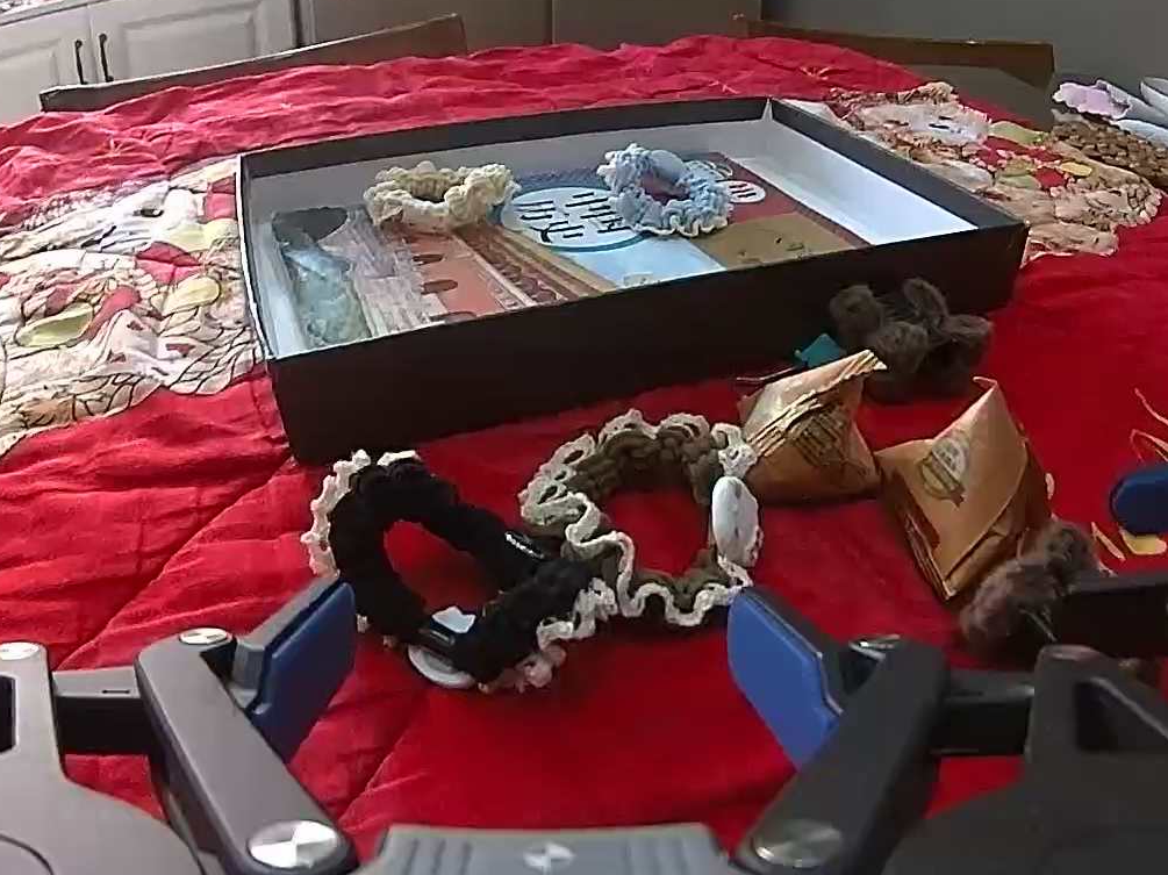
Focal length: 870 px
If this scene were split into depth-ordered layers for compositing, would the layer for the light blue scrunchie located at (666, 180) sit above the layer for the black scrunchie located at (537, 589)? -> no
If you scatter-plot the objects' pixel coordinates on matplotlib's default y-up axes without inverting them, which of the black scrunchie located at (537, 589) or the light blue scrunchie located at (666, 180) is plotted lower? -> the light blue scrunchie
